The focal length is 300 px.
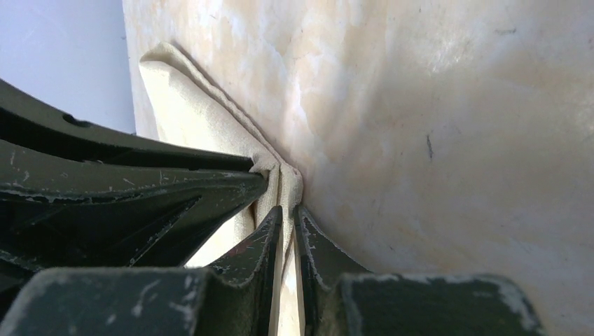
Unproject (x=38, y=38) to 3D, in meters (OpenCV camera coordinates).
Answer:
(-0.436, -0.222, 0.504)

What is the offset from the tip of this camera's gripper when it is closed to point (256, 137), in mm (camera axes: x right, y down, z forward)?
(-20, -39, 24)

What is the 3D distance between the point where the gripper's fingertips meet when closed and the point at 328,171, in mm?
34

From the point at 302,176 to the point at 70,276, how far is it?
11.5 cm

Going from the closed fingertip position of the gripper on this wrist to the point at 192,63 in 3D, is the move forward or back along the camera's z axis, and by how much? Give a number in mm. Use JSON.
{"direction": "forward", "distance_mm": 101}

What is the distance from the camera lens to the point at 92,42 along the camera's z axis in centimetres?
54.6

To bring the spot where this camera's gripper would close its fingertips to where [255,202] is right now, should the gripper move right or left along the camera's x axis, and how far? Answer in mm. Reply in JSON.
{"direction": "left", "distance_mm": 20}

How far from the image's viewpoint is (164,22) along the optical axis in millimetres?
306

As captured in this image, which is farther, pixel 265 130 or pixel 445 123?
pixel 265 130

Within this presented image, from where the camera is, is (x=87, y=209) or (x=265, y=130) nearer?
(x=87, y=209)

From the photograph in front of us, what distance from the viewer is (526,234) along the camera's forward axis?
70mm

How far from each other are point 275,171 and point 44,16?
58.6 centimetres

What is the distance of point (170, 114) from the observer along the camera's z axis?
0.261 m

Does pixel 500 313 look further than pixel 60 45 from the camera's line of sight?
No

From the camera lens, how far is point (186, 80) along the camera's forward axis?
0.762 ft

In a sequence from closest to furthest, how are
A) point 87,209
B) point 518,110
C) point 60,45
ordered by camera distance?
point 518,110 → point 87,209 → point 60,45

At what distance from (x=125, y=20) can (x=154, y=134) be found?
8.81 inches

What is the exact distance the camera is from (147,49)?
392 millimetres

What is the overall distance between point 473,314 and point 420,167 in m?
0.064

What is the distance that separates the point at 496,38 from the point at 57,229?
134mm

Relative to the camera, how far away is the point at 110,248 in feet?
0.366

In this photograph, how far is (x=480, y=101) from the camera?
0.074 m

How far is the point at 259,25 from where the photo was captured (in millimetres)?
154

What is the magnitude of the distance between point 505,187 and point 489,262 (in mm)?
21

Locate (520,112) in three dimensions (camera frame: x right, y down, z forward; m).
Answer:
(0.050, -0.013, 0.067)

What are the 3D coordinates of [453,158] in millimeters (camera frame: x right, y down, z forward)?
(43, -3, 82)

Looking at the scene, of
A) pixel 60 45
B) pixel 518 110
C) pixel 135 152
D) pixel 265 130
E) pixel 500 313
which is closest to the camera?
pixel 500 313
